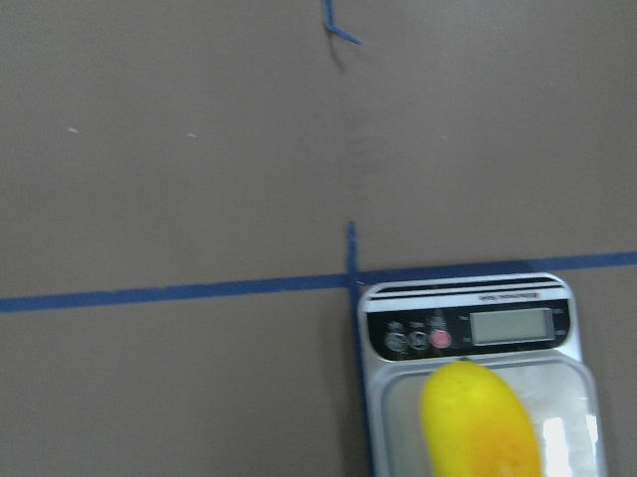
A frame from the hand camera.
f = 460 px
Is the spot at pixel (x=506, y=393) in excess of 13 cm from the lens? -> Yes.
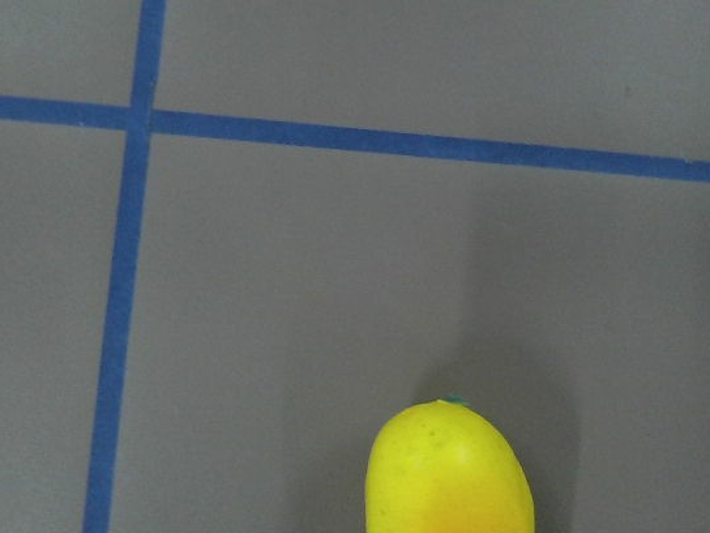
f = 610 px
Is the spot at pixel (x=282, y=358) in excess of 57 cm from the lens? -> No.
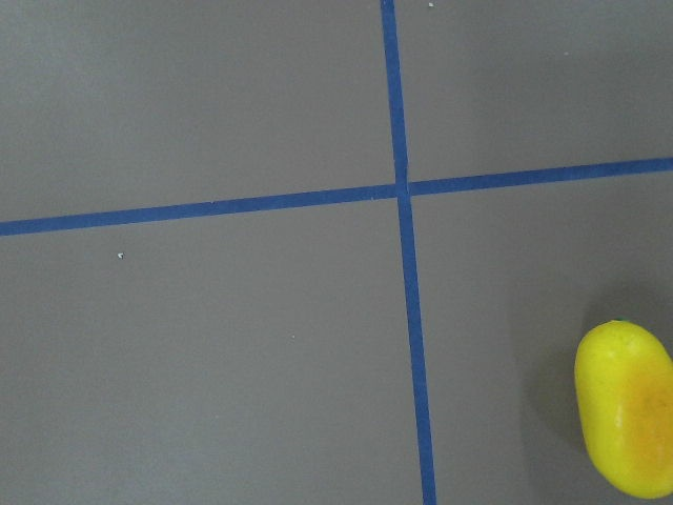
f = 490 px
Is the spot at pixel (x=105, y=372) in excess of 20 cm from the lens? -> Yes.
